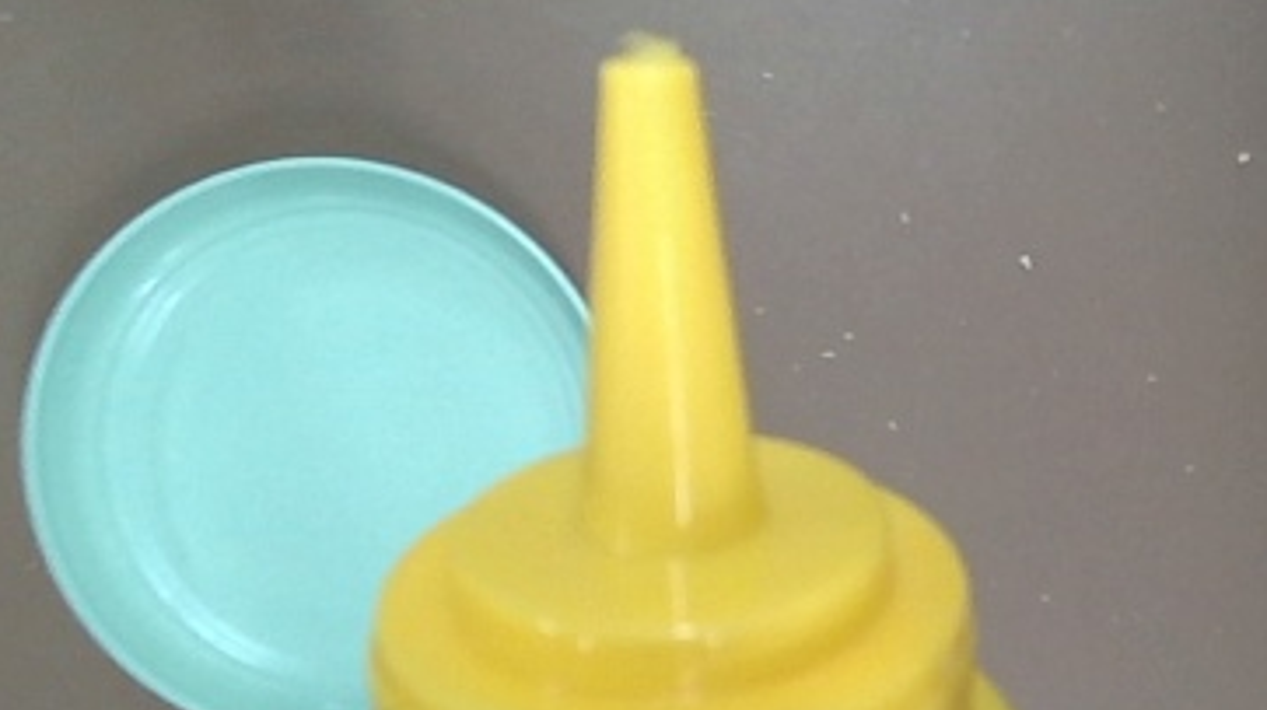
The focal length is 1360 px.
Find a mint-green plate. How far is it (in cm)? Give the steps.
Pixel: (320, 344)
Edges: (109, 649), (453, 191)
Apparent span = √((453 − 109)² + (649 − 191)²) = 573 px
True span ≈ 19.3 cm
Distance = focal length × true span / apparent span = 1360 × 19.3 / 573 = 45.8 cm
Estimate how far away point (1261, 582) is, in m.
0.51
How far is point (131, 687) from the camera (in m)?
0.48
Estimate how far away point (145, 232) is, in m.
0.44
